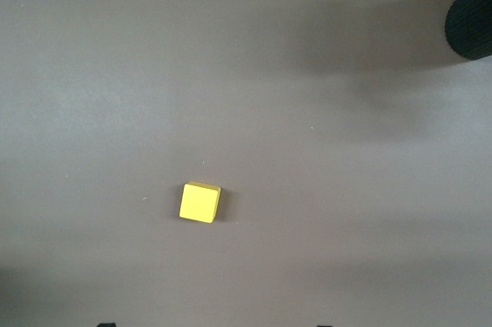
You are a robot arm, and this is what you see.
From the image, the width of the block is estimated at 5.3 cm.
